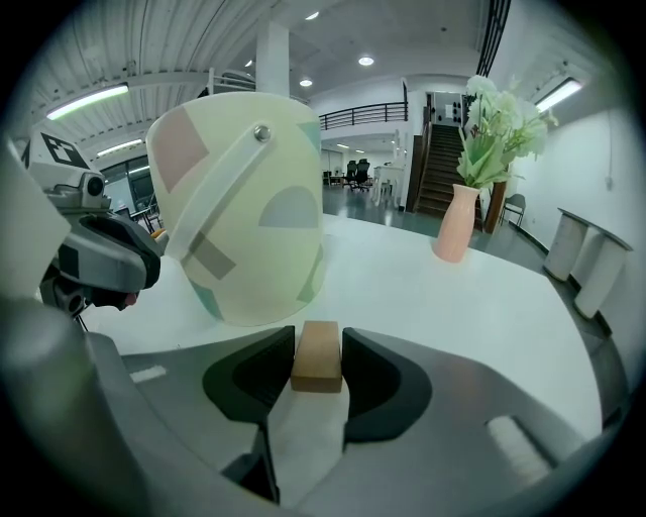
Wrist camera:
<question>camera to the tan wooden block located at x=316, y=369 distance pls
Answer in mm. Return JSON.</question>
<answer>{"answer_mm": 82}</answer>
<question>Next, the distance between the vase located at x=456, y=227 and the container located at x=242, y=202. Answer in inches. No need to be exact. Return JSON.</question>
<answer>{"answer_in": 12}</answer>
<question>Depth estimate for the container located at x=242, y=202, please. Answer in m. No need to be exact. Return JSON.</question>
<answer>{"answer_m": 0.09}</answer>
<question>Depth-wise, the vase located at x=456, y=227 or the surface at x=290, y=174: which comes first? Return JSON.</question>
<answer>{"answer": "surface at x=290, y=174"}</answer>
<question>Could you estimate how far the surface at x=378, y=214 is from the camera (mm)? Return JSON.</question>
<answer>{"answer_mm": 2274}</answer>
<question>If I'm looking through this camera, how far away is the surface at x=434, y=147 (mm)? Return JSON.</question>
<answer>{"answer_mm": 2643}</answer>
